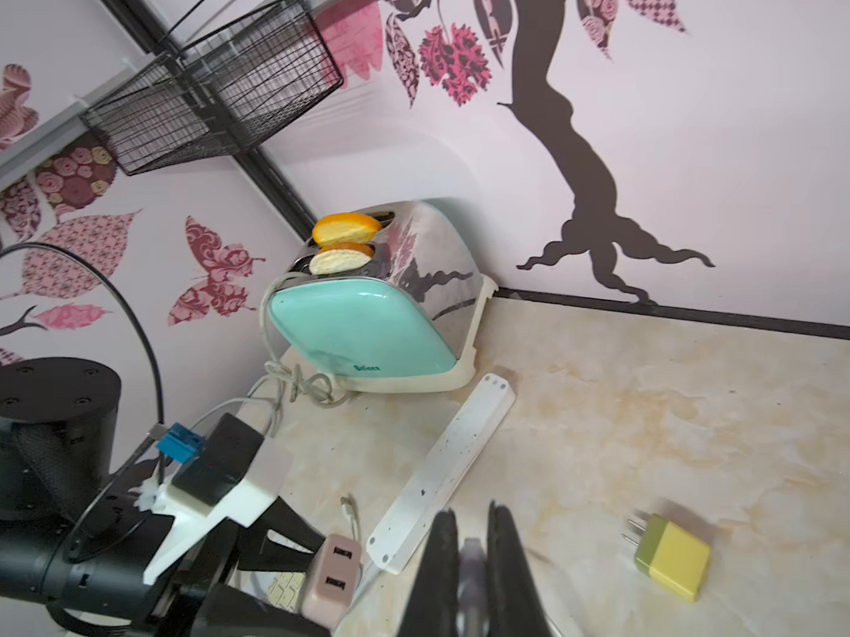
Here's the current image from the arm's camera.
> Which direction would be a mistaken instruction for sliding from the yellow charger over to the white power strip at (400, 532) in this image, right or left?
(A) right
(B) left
A
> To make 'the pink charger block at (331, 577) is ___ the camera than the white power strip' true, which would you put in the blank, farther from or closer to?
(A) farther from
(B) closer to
B
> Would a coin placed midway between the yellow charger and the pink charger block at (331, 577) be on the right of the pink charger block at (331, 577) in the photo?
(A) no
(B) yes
B
